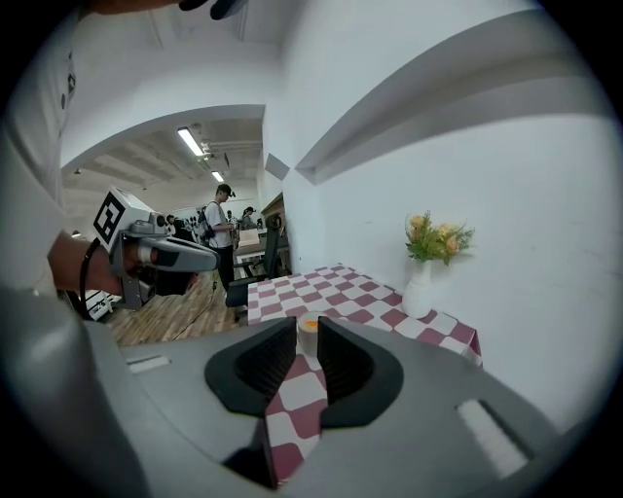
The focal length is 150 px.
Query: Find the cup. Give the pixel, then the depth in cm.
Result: (309, 327), 31.2 centimeters
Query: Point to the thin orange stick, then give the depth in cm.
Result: I don't see any thin orange stick in this image.
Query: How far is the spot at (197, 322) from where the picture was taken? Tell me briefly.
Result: 147.4 centimeters, roughly.
